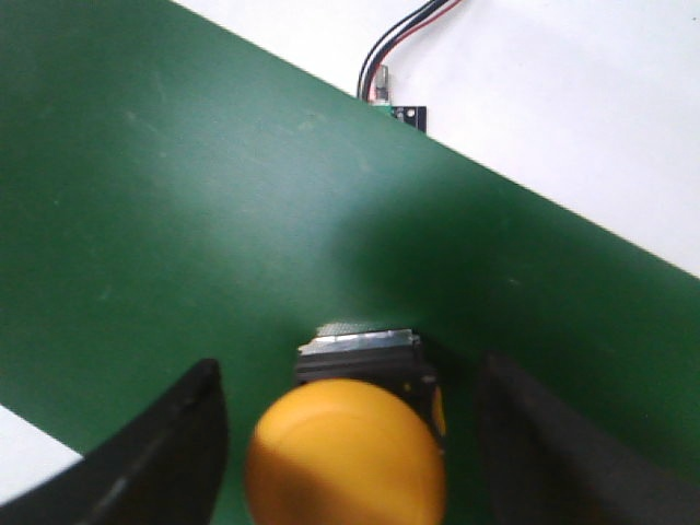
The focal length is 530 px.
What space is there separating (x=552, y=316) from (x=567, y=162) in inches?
3.45

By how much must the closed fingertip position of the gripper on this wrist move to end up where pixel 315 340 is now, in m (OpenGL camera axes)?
(-0.012, 0.004, -0.047)

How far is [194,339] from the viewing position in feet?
0.570

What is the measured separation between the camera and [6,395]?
181 mm

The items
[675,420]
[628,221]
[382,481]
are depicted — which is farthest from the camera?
[628,221]

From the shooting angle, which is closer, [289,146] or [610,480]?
[610,480]

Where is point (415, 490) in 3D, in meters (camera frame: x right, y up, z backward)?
(0.011, -0.045, -0.101)

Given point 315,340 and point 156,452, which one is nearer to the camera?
point 156,452

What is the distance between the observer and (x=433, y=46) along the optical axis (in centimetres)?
22.5

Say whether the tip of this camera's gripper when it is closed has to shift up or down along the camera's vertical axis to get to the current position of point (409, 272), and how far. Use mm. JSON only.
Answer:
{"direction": "up", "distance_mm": 25}

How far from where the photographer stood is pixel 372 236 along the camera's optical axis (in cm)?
16.6

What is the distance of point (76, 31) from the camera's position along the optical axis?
6.80 inches

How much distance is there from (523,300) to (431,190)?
0.043 metres

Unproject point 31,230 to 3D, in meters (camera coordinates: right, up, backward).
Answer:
(-0.106, 0.007, -0.178)

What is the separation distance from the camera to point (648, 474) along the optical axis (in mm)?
71

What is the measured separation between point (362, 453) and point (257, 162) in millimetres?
99

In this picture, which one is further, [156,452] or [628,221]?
[628,221]

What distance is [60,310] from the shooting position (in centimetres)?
17.8

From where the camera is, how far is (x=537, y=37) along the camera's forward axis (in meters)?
0.224

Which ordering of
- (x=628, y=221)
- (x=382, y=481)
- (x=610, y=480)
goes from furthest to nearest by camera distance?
(x=628, y=221) → (x=382, y=481) → (x=610, y=480)

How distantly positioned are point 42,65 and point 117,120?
3.1 centimetres

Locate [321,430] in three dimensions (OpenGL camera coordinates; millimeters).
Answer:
(-6, -35, -104)

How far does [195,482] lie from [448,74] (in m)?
0.186

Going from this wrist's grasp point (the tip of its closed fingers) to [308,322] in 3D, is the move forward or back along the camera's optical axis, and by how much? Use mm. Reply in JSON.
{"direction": "forward", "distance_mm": 52}

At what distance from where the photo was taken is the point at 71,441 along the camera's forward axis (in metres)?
0.180

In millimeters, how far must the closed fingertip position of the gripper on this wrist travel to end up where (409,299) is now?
54

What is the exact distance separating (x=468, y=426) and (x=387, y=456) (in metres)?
0.072
